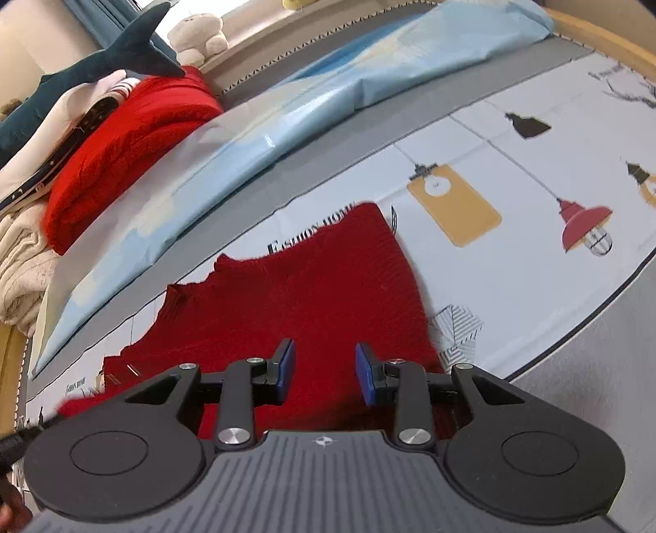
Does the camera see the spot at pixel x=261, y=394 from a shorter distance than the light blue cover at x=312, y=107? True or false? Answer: True
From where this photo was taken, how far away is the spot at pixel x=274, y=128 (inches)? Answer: Around 19.5 inches.
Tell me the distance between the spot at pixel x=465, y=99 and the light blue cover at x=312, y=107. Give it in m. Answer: The distance is about 0.251 meters.
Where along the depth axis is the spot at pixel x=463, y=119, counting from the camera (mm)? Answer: The camera is 350 millimeters from the spot at pixel x=463, y=119.
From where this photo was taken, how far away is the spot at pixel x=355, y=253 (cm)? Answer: 27.3 centimeters, roughly.
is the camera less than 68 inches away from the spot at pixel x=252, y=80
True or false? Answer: True
